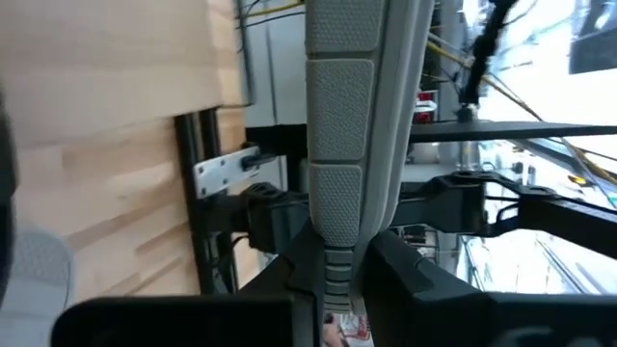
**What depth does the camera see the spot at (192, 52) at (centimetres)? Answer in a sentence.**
The spot at (192, 52) is at a depth of 23.1 cm.

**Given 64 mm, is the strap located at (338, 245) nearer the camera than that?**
no

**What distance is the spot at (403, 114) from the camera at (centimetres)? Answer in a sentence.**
Relative to the camera, the spot at (403, 114) sits at a depth of 7.1 cm.

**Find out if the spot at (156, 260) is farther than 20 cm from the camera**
yes

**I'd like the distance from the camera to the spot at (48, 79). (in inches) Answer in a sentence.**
The spot at (48, 79) sits 5.6 in from the camera.

